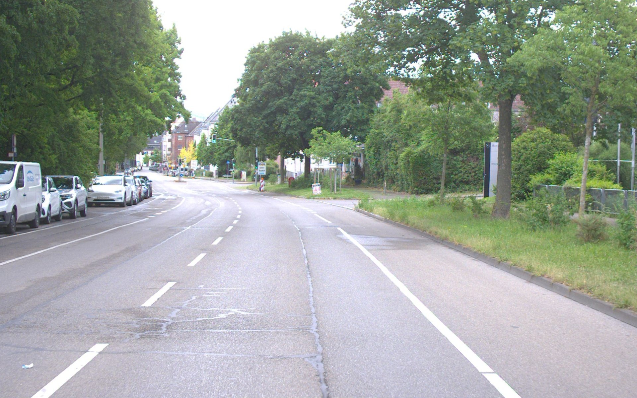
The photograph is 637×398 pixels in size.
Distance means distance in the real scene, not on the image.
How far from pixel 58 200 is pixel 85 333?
25.4 meters

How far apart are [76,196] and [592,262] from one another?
25876 millimetres

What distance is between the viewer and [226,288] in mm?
15843

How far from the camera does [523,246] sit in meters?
21.8

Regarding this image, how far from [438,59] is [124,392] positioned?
86.9ft

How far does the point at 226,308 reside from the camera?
1343cm

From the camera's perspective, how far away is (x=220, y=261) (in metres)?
20.5

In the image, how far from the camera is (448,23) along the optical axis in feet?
93.6

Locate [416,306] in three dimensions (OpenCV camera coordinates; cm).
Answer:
(122, 136, 1389)

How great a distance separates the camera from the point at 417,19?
93.2ft

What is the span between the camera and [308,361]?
9590mm

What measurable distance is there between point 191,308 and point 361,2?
60.0ft

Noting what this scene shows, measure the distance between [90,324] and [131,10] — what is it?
31.7m

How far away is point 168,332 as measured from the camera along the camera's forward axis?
1136 cm

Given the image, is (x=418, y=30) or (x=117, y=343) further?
(x=418, y=30)

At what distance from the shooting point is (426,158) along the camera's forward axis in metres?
76.1

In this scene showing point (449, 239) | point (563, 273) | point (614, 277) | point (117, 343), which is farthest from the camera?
point (449, 239)

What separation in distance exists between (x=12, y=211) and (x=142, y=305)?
54.3ft

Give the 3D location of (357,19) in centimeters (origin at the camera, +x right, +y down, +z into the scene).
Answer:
(119, -508, 3307)

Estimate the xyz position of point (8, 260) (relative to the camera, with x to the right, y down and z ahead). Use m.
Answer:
(-5.51, 1.17, 20.38)

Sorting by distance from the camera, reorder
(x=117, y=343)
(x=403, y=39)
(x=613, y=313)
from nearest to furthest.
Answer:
1. (x=117, y=343)
2. (x=613, y=313)
3. (x=403, y=39)

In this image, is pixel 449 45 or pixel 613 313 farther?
pixel 449 45

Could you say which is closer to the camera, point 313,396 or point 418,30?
point 313,396
